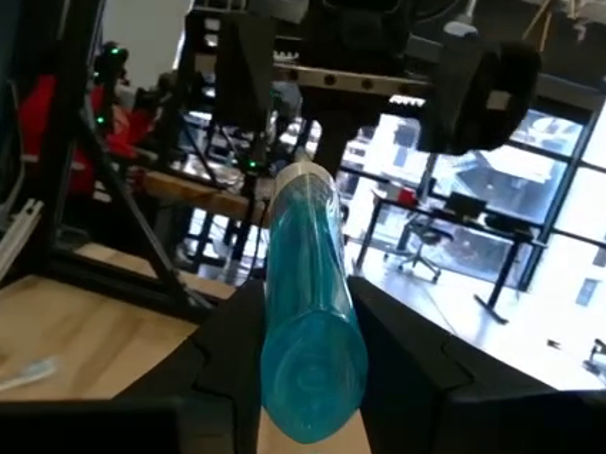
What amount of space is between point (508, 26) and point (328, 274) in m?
4.48

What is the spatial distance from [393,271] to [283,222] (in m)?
4.20

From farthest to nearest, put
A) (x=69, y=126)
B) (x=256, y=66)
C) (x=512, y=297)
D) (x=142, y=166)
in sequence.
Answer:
(x=512, y=297) → (x=142, y=166) → (x=69, y=126) → (x=256, y=66)

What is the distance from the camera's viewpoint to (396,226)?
411.0cm

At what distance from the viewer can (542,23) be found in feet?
12.79

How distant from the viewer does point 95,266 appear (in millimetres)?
682

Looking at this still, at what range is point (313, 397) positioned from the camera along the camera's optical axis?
0.281 feet

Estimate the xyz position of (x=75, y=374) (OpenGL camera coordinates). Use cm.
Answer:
(-23.2, -15.0, -45.3)

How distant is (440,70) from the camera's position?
21.6cm

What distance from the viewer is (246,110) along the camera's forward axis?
0.20 m

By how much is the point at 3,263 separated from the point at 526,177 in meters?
4.51

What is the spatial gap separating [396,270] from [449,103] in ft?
13.70

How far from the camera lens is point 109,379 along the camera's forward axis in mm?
463

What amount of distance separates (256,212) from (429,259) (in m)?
2.92

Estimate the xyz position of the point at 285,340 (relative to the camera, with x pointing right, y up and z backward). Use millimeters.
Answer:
(-3, -21, -85)

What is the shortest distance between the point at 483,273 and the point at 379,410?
444.9 cm

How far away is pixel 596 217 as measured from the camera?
4410mm

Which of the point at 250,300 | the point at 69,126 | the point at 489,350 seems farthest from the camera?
the point at 489,350

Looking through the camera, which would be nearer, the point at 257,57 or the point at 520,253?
the point at 257,57

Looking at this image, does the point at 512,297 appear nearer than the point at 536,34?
No

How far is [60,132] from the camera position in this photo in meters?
0.59

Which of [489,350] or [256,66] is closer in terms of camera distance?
[256,66]

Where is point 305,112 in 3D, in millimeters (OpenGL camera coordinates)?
(1, 68, -273)
